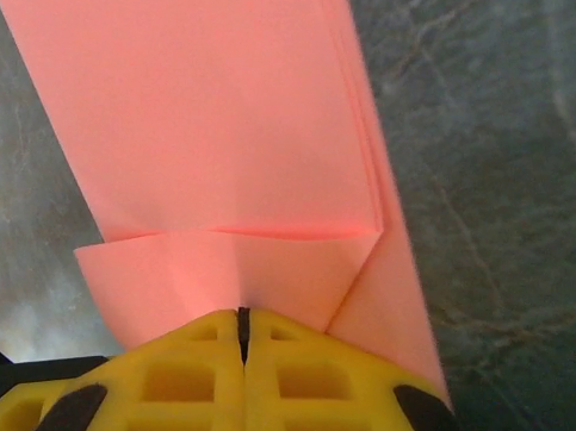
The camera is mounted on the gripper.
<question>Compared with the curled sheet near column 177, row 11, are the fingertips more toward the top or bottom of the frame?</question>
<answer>bottom</answer>
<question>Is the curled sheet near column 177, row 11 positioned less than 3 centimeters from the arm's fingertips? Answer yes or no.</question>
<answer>no</answer>
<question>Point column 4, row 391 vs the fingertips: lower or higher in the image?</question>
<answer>lower</answer>
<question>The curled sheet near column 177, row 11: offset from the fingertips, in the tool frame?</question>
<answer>left: 1.3 centimeters, up: 6.1 centimeters and forward: 1.3 centimeters</answer>
